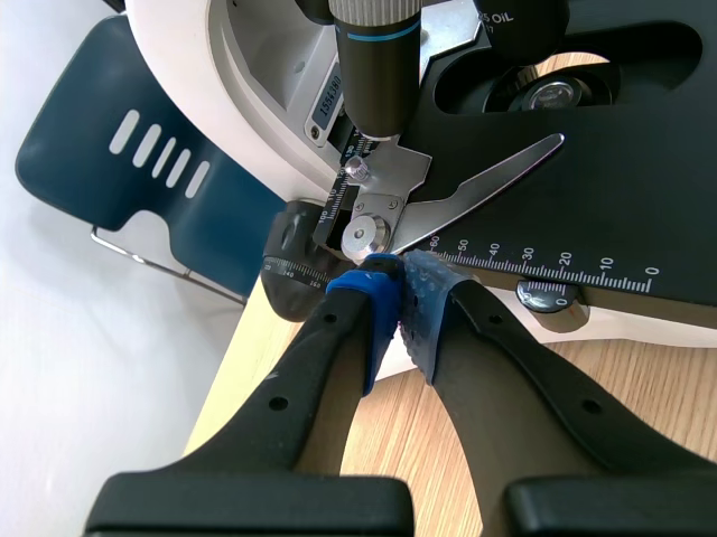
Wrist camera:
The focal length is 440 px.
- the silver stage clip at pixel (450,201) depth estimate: 5.5 in.
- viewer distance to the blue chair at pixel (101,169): 37.4 in.
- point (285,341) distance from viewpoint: 15.9 in.
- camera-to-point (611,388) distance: 9.9 in.
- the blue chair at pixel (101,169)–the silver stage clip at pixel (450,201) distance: 40.4 in.
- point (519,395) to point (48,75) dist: 48.8 in.
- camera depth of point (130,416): 38.3 in.
